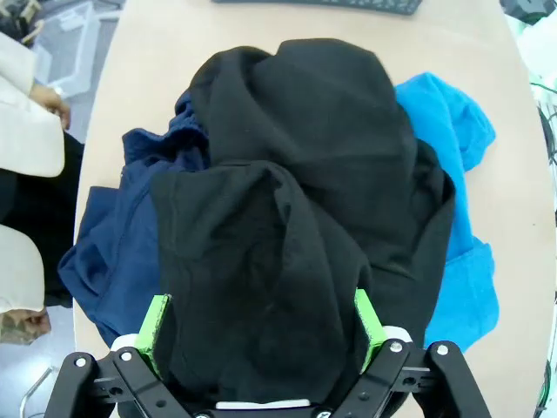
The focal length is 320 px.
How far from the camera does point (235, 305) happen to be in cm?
13.9

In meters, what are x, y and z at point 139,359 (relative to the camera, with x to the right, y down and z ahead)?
(-0.047, 0.050, 0.091)

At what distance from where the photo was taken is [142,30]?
0.33 meters

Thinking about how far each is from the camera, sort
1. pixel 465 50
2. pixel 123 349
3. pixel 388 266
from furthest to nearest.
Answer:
1. pixel 465 50
2. pixel 388 266
3. pixel 123 349

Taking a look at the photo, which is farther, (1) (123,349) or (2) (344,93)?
(2) (344,93)

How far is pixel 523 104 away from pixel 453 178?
0.27 m

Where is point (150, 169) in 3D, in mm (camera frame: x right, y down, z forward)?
(-95, -31, 221)

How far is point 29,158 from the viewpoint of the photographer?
35.5 cm

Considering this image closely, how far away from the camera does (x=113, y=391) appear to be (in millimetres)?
85

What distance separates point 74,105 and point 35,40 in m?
0.59

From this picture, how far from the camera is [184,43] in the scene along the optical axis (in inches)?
12.97

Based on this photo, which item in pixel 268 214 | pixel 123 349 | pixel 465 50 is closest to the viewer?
pixel 123 349

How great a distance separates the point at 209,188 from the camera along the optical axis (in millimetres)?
151

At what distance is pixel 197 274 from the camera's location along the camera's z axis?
0.14 meters

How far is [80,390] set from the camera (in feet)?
0.24

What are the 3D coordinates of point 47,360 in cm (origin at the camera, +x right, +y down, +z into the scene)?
(-109.2, 70.2, 108.3)

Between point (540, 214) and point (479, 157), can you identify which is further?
point (540, 214)

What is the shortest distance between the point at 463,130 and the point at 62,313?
1.52 meters

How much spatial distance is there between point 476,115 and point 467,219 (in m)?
0.13

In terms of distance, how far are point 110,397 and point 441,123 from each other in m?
0.27

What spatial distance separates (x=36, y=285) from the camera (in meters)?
0.38

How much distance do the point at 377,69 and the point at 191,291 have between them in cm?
15.8
